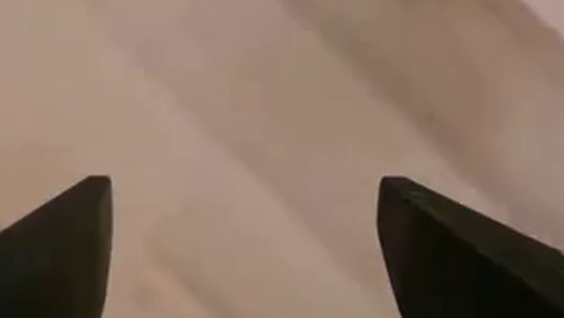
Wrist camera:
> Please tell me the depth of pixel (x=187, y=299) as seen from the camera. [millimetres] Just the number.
219
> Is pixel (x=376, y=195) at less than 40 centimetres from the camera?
yes
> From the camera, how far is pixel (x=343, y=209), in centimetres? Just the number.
20.3
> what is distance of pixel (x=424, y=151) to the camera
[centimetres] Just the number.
19.4
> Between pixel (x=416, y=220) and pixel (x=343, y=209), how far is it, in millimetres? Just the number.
107
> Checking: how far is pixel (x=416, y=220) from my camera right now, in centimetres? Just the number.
9.6
